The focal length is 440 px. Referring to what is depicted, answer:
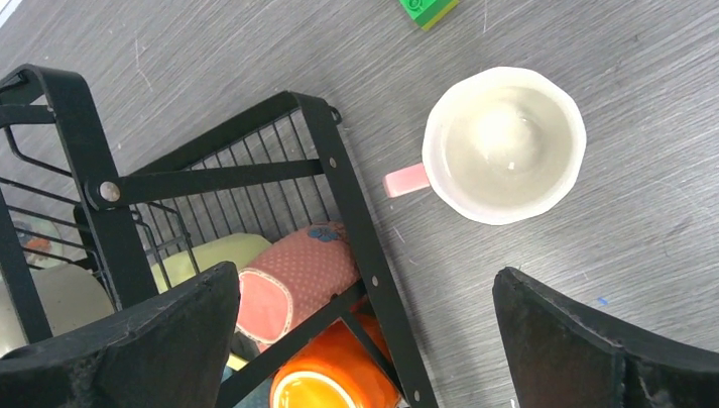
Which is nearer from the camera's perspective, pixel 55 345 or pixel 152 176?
pixel 55 345

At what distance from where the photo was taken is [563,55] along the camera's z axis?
1.016 feet

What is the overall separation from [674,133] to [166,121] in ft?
1.484

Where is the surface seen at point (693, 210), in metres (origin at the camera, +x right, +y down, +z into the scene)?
(0.229, 0.004, 0.289)

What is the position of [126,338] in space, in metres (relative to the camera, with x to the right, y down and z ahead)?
(-0.045, 0.026, 0.083)

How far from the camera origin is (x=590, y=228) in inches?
12.44

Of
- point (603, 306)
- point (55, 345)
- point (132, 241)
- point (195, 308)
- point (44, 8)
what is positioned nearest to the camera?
point (55, 345)

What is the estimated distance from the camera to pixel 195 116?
450 millimetres

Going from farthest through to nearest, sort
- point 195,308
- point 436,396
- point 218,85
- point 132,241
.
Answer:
point 218,85 > point 436,396 > point 132,241 > point 195,308

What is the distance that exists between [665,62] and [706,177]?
82 mm

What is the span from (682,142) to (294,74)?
1.006 ft

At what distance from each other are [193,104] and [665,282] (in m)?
0.442

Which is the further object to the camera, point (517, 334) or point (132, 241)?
point (132, 241)

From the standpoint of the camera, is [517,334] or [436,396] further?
[436,396]

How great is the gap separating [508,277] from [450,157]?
0.438ft

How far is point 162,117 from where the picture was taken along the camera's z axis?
1.532 ft

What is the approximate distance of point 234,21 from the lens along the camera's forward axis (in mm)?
416

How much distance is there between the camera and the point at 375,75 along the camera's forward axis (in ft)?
1.207

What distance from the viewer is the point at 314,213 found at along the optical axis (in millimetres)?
406

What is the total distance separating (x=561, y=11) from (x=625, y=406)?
1.009 ft

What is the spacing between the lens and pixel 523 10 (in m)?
0.317

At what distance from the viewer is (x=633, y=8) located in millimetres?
289

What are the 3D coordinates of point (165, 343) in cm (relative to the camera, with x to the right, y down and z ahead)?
(-4.3, 3.1, 9.7)
